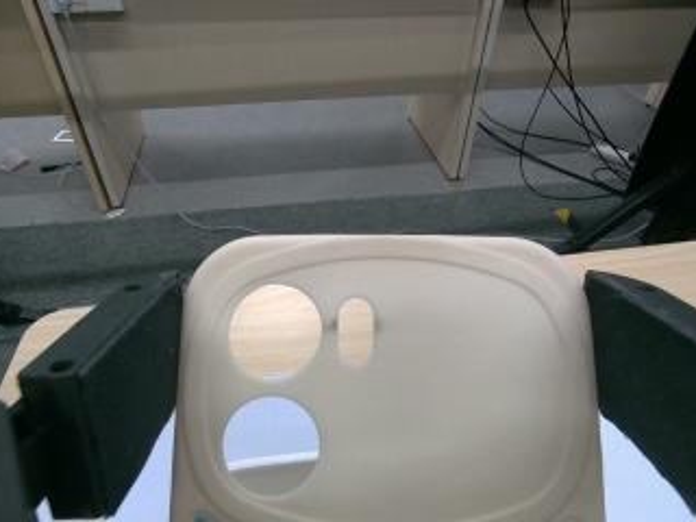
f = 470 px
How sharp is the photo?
The photo is a little soft and grainy, but the main things in it are still easy to make out.
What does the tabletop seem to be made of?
It seems to be made of light-coloured wood or a wood-look material.
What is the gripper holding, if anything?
A beige phone case
Which is closer: the cream phone case seen at (x=446, y=368), the surface at (x=605, y=122)?
cream phone case seen at (x=446, y=368)
